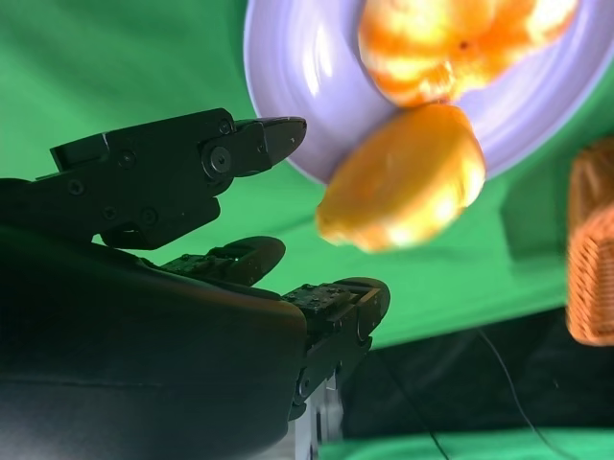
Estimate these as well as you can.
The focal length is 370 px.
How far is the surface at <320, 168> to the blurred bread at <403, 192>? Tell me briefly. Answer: Looks like 0.067 m.
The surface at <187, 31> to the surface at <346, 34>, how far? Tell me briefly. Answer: Best guess: 0.087 m.
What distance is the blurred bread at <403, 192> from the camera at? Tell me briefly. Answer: Looks like 0.213 m.
